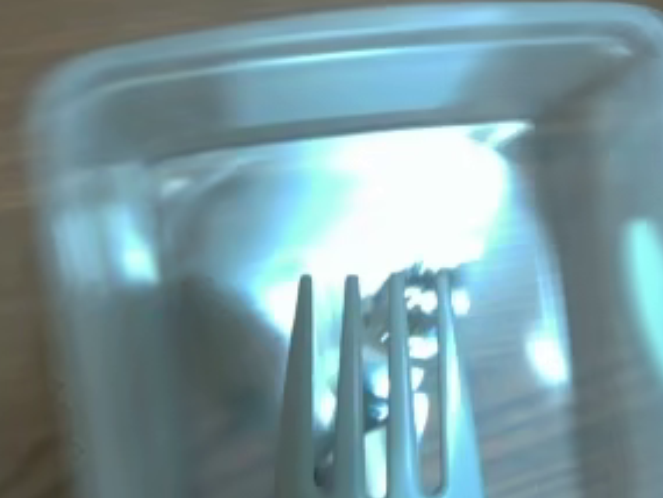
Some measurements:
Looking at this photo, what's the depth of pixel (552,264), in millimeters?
317 mm

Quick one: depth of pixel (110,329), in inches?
8.4 in

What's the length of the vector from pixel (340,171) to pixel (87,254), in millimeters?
129 mm

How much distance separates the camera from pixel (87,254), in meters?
0.210 m

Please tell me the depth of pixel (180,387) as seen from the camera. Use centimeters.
30.3 cm

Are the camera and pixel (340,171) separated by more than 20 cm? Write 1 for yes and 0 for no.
1

